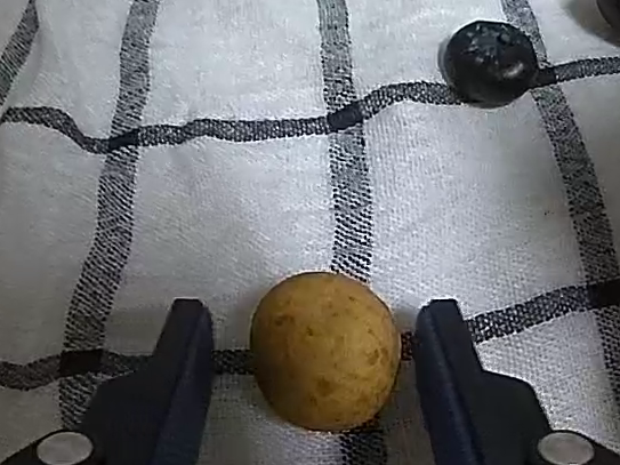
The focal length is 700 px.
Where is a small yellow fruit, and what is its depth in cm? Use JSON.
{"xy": [323, 339], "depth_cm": 10.7}
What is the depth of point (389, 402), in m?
0.12
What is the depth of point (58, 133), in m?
0.16
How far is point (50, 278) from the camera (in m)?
0.14
